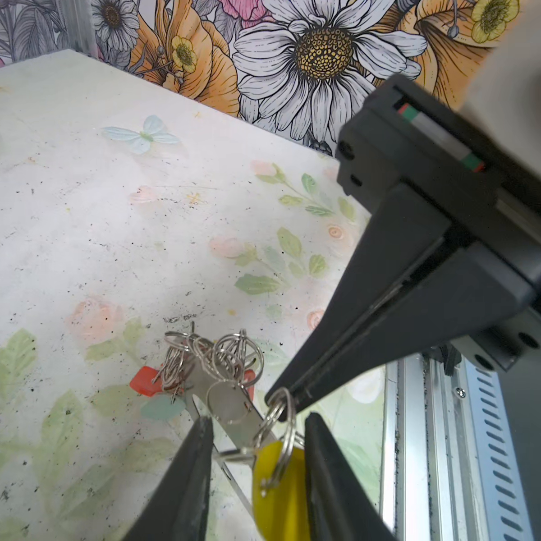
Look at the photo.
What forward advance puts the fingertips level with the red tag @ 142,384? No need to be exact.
5 inches

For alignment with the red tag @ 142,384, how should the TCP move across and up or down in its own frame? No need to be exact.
left: 4 inches; down: 5 inches

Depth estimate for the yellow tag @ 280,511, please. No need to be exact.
3 inches

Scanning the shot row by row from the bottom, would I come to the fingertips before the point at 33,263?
yes

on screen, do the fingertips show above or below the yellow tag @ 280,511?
above

